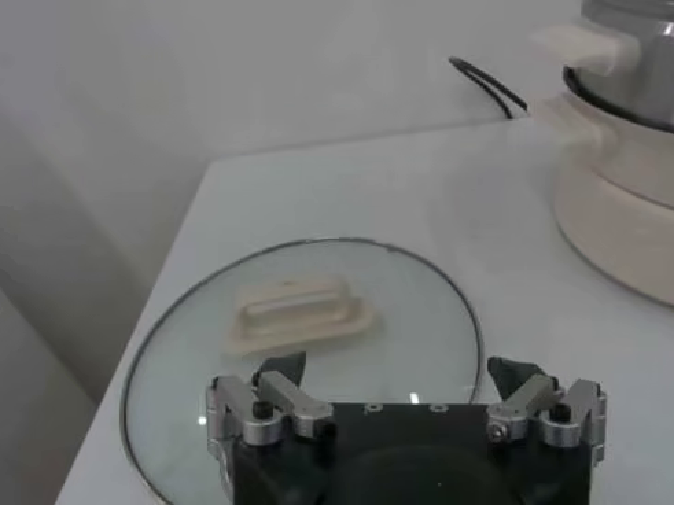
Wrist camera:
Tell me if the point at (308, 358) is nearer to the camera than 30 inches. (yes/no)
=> yes
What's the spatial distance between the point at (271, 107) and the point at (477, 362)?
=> Around 18.2 inches, point to point.
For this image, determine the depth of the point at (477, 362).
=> Roughly 13.0 inches from the viewpoint.
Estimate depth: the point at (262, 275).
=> The depth is 17.5 inches.
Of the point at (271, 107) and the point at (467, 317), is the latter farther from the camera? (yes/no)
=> no
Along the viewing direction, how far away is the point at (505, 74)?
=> The depth is 24.5 inches.
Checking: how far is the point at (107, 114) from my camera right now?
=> About 24.8 inches from the camera.
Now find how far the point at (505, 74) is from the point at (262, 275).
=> It's about 17.8 inches.
